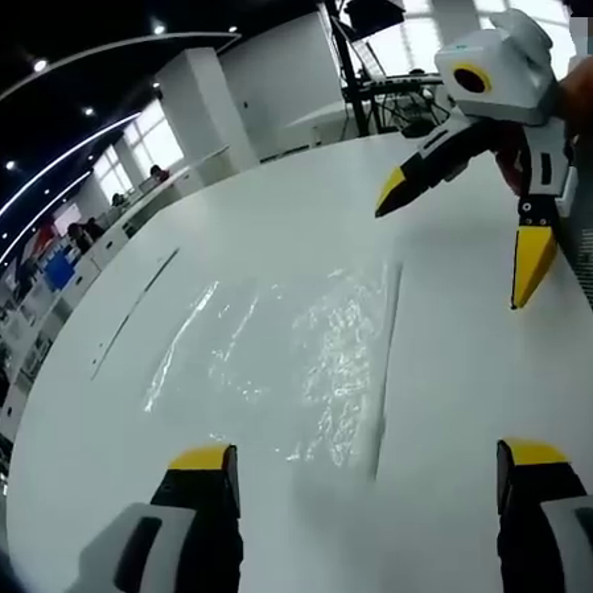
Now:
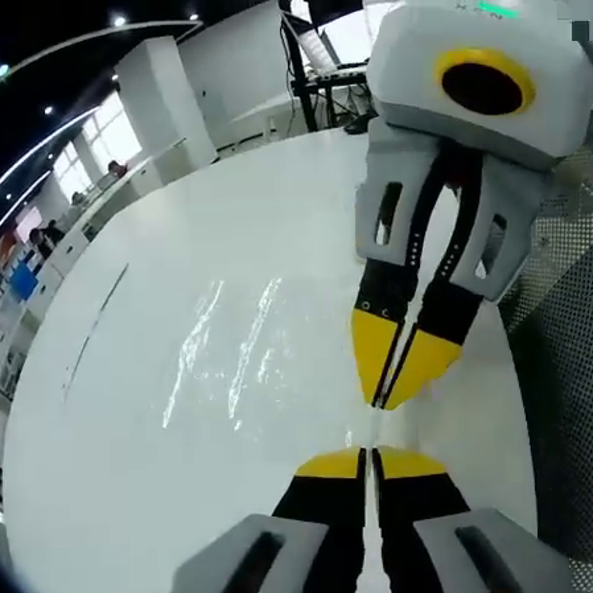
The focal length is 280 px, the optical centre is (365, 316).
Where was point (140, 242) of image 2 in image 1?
[189, 230]
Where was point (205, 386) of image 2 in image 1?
[267, 361]
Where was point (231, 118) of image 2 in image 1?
[275, 129]
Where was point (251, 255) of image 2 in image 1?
[320, 236]
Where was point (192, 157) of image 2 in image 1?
[235, 165]
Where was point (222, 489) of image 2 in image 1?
[281, 478]
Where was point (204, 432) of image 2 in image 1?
[262, 411]
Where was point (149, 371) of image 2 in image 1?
[197, 347]
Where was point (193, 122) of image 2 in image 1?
[237, 131]
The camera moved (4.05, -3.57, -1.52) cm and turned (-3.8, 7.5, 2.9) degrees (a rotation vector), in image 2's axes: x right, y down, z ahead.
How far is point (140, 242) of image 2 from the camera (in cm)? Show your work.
Same point in image 1: (189, 230)
Lens distortion: too large to triangulate
Estimated depth ≈ 46.3 cm
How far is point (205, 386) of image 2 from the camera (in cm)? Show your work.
Same point in image 1: (267, 361)
Lens distortion: too large to triangulate
Estimated depth ≈ 21.4 cm
